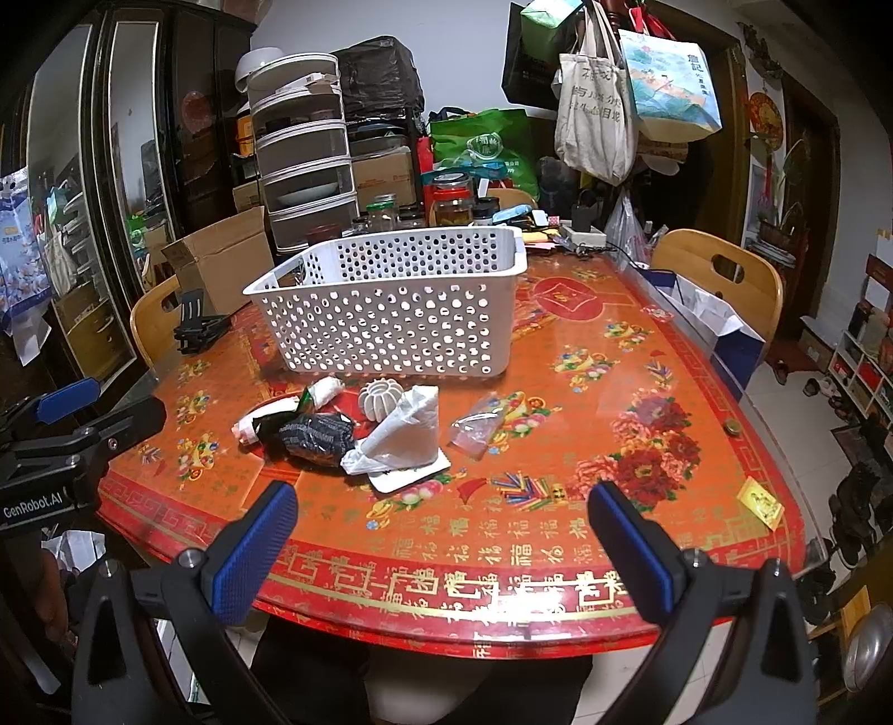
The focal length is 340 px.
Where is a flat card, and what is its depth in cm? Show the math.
Pixel: (410, 476)
Edges: (372, 486), (448, 459)
Apparent size = sqrt((448 - 372)^2 + (486 - 459)^2) = 81 px
Physical size: about 6.4 cm
Depth = focal length * physical size / apparent size = 340 * 6.4 / 81 = 26.9 cm
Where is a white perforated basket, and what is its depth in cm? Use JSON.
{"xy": [390, 307], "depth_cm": 30.2}
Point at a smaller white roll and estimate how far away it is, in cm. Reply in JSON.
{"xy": [326, 389], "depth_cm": 33.7}
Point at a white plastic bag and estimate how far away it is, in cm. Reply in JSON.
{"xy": [401, 435], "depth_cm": 23.7}
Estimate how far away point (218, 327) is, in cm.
52.7
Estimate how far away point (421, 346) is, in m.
0.329
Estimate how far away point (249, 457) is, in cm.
30.0
